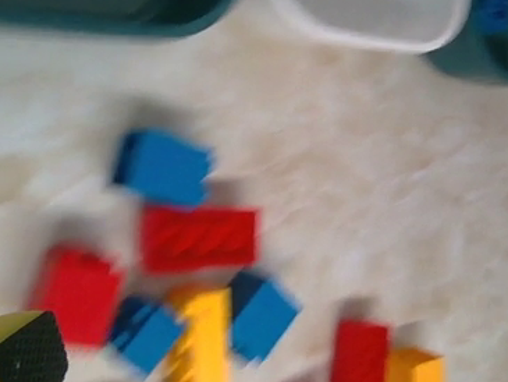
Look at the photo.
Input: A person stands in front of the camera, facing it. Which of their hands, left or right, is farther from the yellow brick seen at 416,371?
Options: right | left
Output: right
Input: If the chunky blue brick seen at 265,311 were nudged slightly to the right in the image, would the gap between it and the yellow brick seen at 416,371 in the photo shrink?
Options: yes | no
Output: yes
